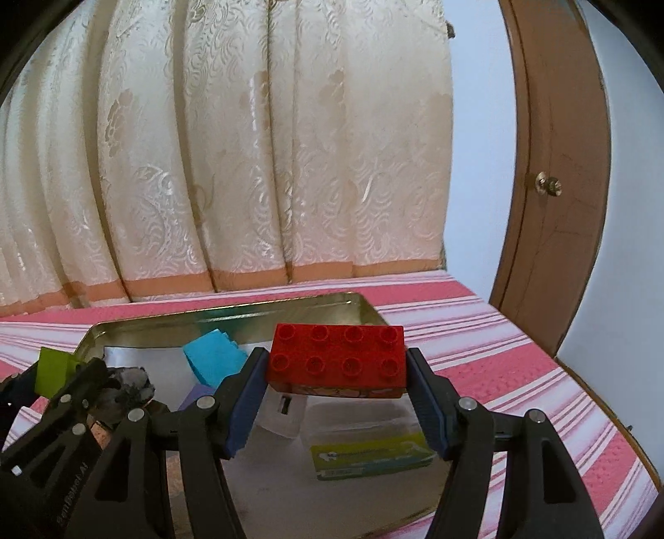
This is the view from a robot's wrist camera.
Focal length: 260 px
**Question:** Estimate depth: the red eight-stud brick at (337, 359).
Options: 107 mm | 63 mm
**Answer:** 107 mm

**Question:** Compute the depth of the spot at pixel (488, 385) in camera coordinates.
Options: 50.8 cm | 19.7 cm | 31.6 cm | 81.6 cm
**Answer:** 19.7 cm

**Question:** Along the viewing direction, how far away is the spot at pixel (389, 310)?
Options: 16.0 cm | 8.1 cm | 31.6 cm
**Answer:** 31.6 cm

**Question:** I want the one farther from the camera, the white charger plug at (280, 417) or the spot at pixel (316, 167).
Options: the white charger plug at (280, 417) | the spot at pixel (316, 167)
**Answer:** the spot at pixel (316, 167)

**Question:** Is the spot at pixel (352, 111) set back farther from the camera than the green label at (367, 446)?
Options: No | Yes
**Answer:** Yes

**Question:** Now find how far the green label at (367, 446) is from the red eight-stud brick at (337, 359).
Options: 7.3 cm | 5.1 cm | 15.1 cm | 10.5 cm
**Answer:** 5.1 cm

